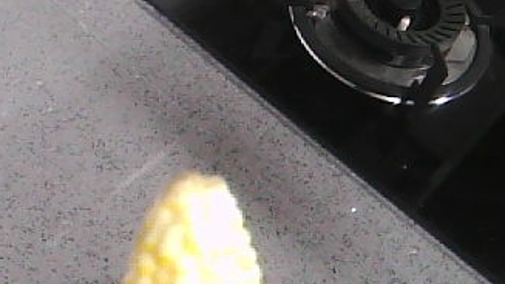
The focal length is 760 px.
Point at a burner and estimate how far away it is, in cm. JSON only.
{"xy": [379, 17], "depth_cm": 63.1}
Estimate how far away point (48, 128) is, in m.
0.561
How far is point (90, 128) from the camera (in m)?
0.567
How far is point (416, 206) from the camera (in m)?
0.573
